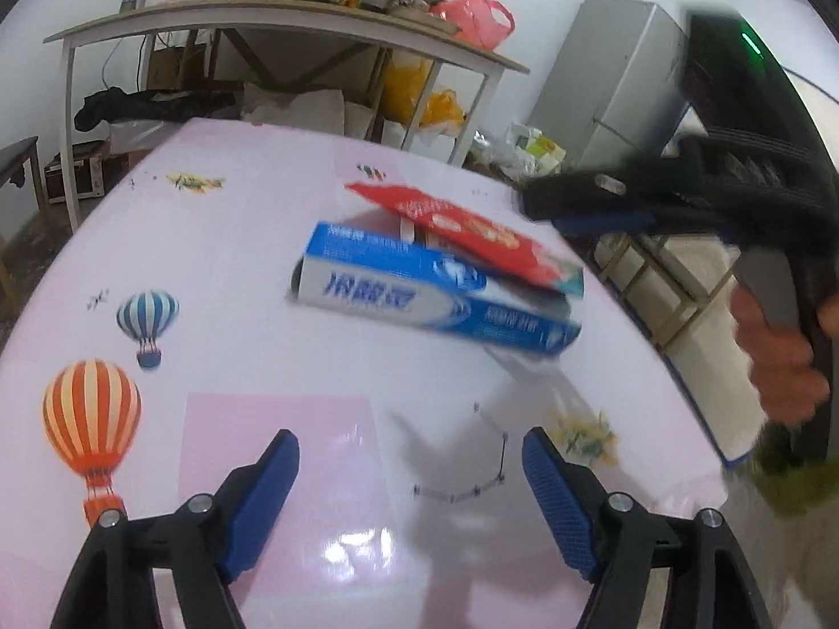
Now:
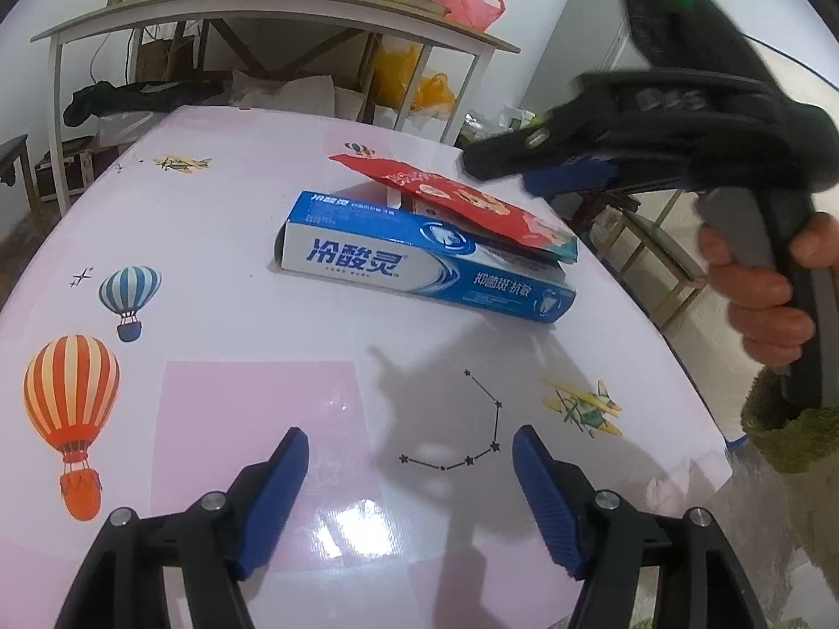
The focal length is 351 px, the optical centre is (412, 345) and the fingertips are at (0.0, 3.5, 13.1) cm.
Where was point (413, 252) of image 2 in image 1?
[427, 287]
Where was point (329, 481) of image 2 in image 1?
[347, 511]
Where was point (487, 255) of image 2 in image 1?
[497, 289]
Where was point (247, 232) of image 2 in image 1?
[263, 259]
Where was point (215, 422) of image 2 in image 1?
[238, 454]
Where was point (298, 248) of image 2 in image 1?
[316, 282]
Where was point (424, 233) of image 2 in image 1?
[437, 269]
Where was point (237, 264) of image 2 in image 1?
[254, 293]
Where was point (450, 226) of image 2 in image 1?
[461, 260]
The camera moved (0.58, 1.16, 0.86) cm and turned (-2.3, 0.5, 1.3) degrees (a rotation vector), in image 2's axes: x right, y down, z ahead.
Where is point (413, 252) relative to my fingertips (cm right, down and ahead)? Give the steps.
Match in image 1: (427, 287)
Lens distortion: too large to triangulate
Depth by eye ≈ 20.1 cm
Right of the camera ≈ 0.1 cm
Down from the camera ≈ -5.5 cm
Offset = (right, down, depth) − fingertips = (0.1, -5.5, 20.1) − (0.0, 3.5, 13.1) = (0.1, -9.0, 7.0) cm
Between the fingers? no
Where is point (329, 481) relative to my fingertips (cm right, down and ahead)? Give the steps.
Match in image 1: (347, 511)
Lens distortion: noticeable, but triangulation still works here
Corrected for the turn = (347, 511) rotated by (2.3, -0.5, -1.3) degrees = (349, 496)
Disparity in x = 349 − 329 = 20 px
Pixels from centre = 349 − 412 = -63 px
Depth = (focal length × move right − pixels from centre × move ahead) ÷ disparity = (351 × 0.58 − (-63) × 0.86) ÷ 20 = (203.58 − (-54.18)) ÷ 20 = 257.76 ÷ 20 = 12.9 cm
Right of the camera ≈ -3.3 cm
Down from the camera ≈ 5.4 cm
Offset = (right, down, depth) − fingertips = (-3.3, 5.4, 12.9) − (0.0, 3.5, 13.1) = (-3.3, 1.9, -0.2) cm
Between the fingers? no
